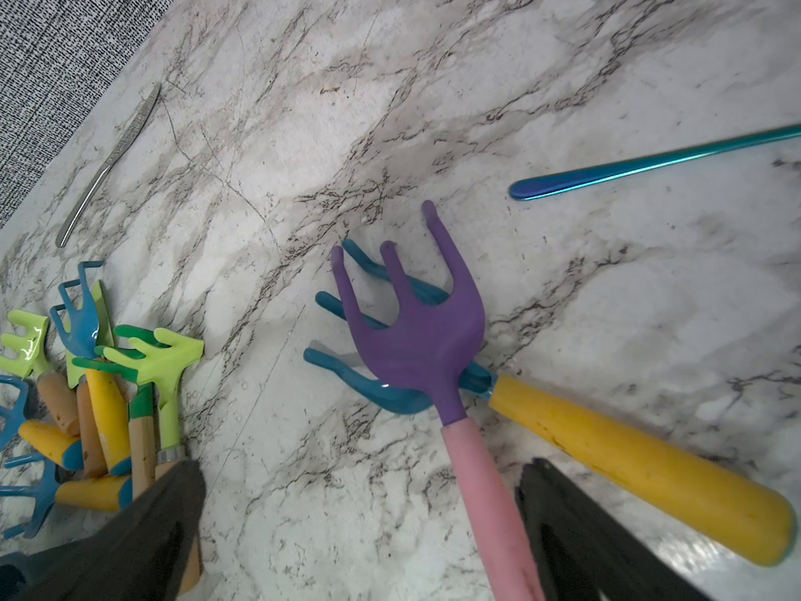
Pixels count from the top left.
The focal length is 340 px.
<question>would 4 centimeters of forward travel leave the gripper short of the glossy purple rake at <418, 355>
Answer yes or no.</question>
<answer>yes</answer>
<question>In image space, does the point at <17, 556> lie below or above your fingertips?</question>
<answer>below</answer>
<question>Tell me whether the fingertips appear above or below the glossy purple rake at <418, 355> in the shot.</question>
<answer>below</answer>
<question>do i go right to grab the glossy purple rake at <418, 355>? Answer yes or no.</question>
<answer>yes</answer>
